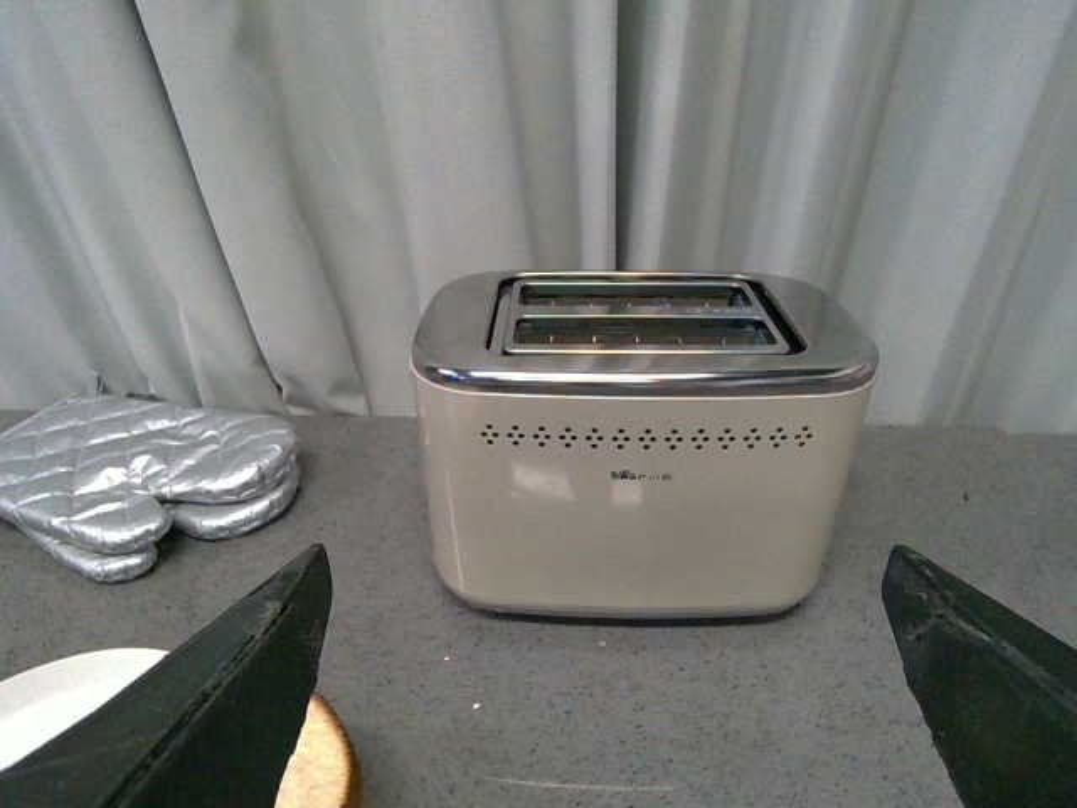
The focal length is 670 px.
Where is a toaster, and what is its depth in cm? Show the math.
Location: (641, 436)
Opposite edges: (423, 444), (855, 444)
Size in the image = 855 - 423 = 432 px
Physical size ≈ 23.0 cm
Distance = focal length × physical size / size in the image = 670 × 23.0 / 432 = 35.7 cm
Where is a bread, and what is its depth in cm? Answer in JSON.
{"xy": [320, 778], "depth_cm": 30.7}
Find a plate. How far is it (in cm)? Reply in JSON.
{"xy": [46, 699], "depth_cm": 36.1}
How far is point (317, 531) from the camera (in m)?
0.501
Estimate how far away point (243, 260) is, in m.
0.536
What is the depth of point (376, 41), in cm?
47.1
